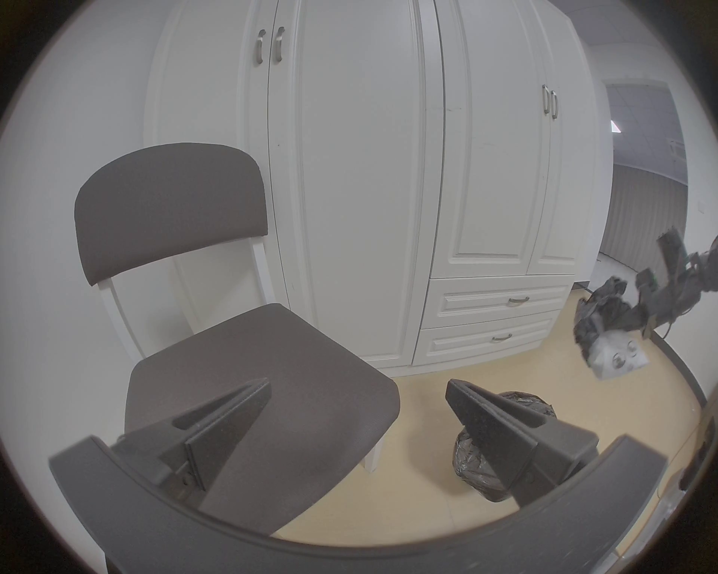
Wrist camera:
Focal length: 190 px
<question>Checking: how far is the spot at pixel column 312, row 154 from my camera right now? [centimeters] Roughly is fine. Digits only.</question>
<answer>37</answer>
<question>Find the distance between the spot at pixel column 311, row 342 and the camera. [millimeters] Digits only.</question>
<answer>326</answer>
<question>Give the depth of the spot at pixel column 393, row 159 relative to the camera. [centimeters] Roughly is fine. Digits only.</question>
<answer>38</answer>
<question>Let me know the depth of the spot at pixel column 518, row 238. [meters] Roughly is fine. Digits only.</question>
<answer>0.49</answer>
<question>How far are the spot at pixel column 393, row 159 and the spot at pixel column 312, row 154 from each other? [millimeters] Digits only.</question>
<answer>180</answer>
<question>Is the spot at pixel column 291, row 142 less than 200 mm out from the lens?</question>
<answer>no</answer>
